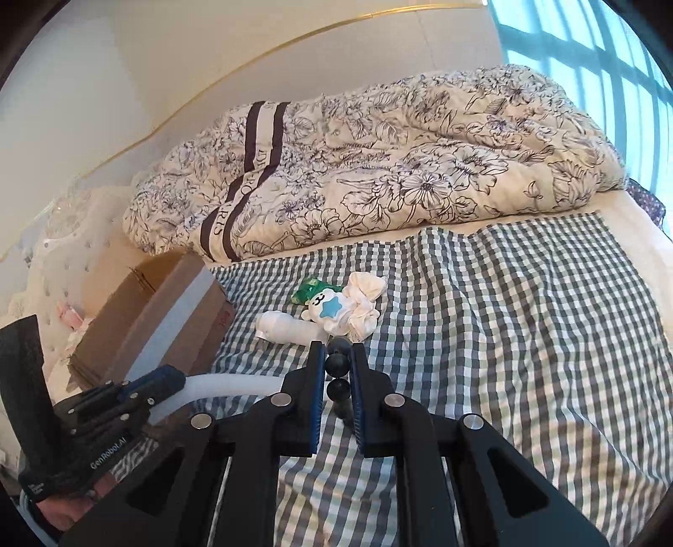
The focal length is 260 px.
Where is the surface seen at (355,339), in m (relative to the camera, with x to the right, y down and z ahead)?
(0.023, 0.067, 0.301)

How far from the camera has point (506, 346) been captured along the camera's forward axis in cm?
22.1

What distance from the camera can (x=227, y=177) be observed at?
0.75 m

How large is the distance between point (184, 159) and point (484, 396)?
107.8 centimetres

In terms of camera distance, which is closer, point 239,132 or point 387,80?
point 239,132

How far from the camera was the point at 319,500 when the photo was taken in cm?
17.0

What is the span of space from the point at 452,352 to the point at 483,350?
0.04 metres

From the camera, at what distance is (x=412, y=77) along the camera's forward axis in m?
0.57

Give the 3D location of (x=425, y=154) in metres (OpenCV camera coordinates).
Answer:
(0.181, -0.260, 0.461)

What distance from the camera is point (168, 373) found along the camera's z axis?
0.494 ft

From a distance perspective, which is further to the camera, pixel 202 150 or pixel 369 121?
pixel 202 150

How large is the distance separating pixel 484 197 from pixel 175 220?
0.88 meters

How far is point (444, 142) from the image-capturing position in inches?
17.77

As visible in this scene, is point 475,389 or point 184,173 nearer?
point 475,389

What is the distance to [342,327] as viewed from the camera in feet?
0.98

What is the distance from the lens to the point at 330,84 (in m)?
0.89

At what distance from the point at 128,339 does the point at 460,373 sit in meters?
0.37
